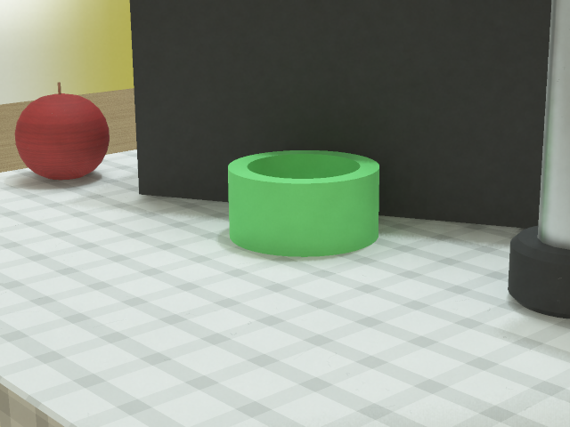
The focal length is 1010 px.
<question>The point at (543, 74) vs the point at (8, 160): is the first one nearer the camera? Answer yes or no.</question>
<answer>yes</answer>
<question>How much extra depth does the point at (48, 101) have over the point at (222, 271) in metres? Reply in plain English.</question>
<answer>My estimate is 0.209 meters.</answer>
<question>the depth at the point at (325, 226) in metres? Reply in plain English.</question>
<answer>Depth: 0.640 meters.</answer>
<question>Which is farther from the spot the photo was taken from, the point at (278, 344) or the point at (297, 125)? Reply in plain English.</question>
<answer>I think the point at (297, 125).</answer>
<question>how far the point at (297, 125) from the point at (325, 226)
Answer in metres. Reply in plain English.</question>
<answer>Around 0.118 meters, point to point.</answer>
